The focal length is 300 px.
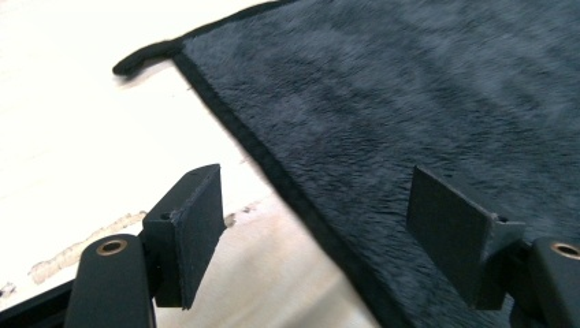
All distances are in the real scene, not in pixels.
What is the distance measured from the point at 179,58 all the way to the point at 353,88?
0.108m

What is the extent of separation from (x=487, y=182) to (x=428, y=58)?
0.094m

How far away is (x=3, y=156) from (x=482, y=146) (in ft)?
0.788

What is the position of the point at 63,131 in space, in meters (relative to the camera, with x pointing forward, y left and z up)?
(0.149, 0.115, 0.016)

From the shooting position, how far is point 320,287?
118 millimetres

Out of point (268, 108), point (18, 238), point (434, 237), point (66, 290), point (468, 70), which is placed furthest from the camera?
point (468, 70)

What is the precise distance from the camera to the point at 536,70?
0.194 meters

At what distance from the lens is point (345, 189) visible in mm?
141

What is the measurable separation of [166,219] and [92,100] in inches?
5.21

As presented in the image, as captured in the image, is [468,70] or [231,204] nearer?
[231,204]

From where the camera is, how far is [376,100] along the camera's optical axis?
0.174 metres

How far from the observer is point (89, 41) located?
0.188 metres

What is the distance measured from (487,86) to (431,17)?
7.4cm

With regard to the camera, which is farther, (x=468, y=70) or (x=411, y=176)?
(x=468, y=70)

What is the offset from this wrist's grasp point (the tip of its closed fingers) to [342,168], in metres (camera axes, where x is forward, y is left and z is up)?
(0.034, -0.016, 0.005)

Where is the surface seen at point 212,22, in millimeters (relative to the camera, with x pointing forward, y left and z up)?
(204, 53, 98)

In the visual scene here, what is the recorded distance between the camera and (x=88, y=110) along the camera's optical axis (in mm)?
158

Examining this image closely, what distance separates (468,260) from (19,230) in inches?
6.47

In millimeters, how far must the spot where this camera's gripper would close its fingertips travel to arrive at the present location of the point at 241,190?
41

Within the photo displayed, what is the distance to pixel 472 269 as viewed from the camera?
0.072 metres

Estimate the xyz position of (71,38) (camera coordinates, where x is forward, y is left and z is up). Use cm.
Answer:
(18.8, 13.9, 8.0)

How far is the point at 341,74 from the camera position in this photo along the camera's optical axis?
0.184 metres

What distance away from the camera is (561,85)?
0.614 feet

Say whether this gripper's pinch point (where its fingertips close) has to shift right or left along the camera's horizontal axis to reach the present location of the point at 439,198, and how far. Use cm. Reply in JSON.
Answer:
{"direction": "right", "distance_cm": 3.4}

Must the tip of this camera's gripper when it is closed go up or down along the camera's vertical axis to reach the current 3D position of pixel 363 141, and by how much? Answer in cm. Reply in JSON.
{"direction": "up", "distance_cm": 2.0}

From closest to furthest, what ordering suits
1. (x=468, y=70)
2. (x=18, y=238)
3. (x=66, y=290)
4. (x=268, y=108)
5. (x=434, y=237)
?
(x=66, y=290) < (x=434, y=237) < (x=18, y=238) < (x=268, y=108) < (x=468, y=70)

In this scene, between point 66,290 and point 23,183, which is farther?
point 23,183
